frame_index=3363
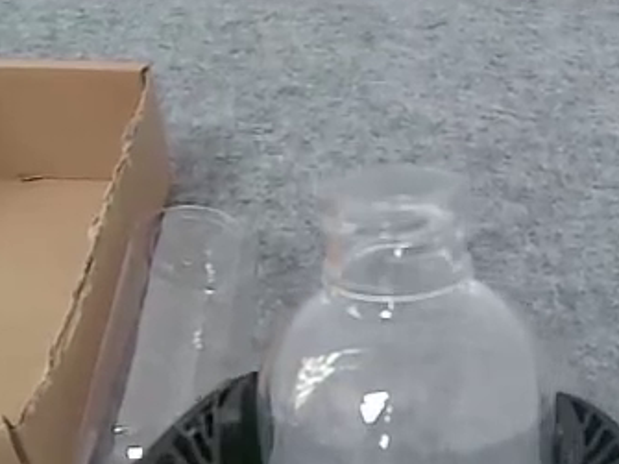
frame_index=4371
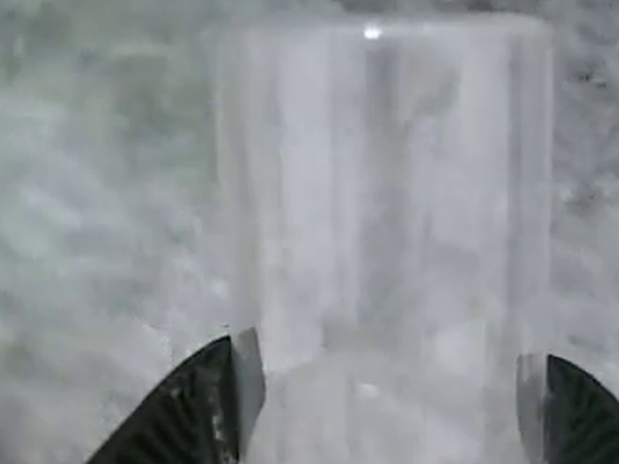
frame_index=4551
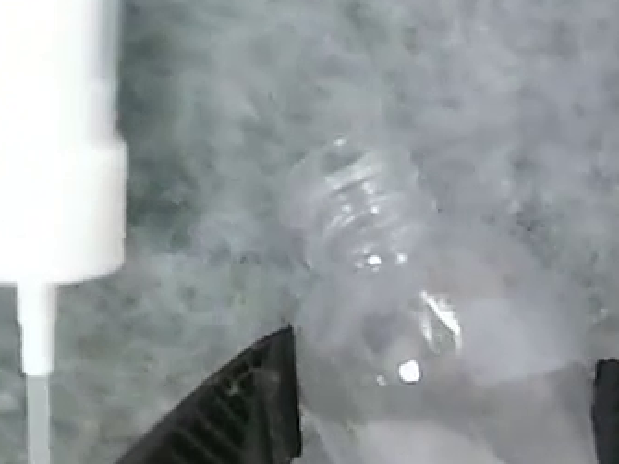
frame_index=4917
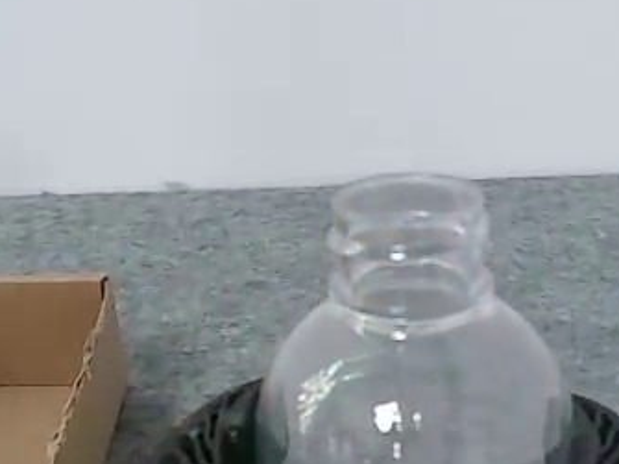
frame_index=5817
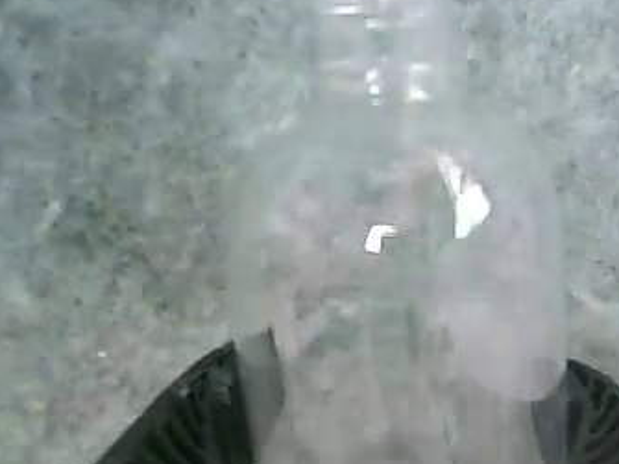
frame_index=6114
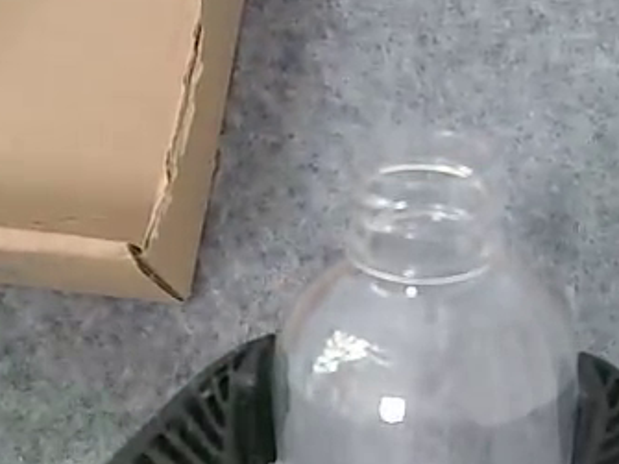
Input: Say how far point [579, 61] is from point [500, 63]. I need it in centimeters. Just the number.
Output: 2.6
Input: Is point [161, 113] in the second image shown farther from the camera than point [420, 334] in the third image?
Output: Yep.
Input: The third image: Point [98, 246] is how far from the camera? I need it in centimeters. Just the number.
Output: 12.0
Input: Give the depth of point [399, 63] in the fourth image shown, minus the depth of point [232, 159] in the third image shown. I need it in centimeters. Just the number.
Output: 35.0
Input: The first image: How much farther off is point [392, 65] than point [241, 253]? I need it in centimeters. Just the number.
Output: 11.3
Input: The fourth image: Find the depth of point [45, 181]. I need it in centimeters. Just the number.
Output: 51.7
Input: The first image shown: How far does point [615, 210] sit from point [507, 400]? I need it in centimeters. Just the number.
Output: 22.9
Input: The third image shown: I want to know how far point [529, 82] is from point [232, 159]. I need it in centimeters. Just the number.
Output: 5.1
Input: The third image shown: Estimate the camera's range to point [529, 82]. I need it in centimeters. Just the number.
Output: 13.7
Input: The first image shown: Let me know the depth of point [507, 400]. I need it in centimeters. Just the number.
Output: 12.8
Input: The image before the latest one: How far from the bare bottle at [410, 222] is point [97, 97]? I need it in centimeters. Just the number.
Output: 5.5
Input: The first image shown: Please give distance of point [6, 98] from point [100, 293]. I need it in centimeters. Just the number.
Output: 10.7
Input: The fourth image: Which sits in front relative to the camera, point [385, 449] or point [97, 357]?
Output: point [385, 449]
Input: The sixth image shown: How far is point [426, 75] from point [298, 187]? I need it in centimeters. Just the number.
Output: 5.6
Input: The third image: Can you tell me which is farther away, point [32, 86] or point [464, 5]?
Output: point [464, 5]
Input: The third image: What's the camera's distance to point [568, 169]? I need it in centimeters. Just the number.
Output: 14.3
